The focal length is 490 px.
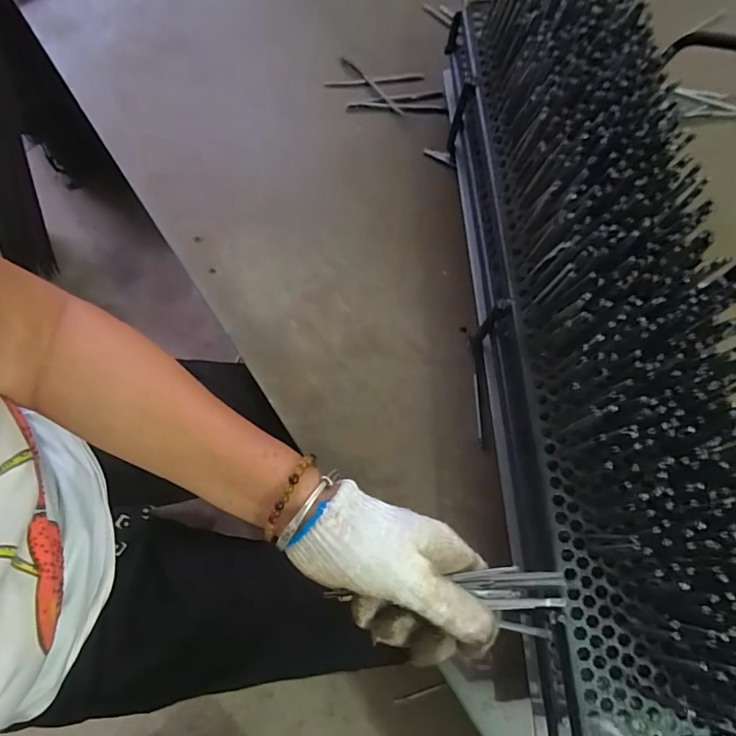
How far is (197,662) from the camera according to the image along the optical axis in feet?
1.275

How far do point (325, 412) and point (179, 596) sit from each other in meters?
0.216

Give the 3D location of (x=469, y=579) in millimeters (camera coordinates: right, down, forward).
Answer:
(59, 125, 274)

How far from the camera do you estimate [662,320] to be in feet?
1.093

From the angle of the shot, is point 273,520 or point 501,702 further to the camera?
point 501,702

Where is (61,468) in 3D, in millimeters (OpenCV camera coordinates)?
(-262, 87, 392)

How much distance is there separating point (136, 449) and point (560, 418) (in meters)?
0.283

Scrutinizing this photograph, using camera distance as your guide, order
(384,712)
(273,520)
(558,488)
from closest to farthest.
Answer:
(273,520) → (558,488) → (384,712)

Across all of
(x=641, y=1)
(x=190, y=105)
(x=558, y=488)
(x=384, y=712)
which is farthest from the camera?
(x=384, y=712)

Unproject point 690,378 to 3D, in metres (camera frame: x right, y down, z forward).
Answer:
(0.194, 0.011, 0.317)

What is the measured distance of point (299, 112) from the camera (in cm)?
56.8

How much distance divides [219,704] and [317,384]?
714 mm

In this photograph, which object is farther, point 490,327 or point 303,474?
point 490,327

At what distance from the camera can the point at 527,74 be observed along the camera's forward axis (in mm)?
430

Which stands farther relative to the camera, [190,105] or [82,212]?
[82,212]

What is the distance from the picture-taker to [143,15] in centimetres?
57.6

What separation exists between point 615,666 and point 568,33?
17.91 inches

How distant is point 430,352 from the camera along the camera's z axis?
1.496 feet

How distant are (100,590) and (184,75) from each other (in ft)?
1.761

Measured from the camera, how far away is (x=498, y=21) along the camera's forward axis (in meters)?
0.473

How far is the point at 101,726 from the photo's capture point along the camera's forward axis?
2.489 feet

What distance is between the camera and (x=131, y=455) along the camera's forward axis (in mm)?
309

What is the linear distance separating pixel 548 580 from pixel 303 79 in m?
0.545
